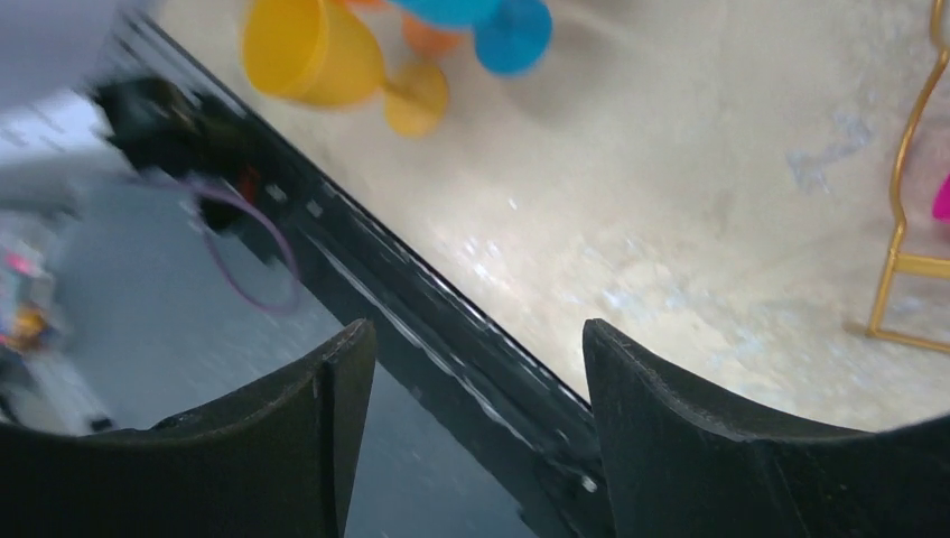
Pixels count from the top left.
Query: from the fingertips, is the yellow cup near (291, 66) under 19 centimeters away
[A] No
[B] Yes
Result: A
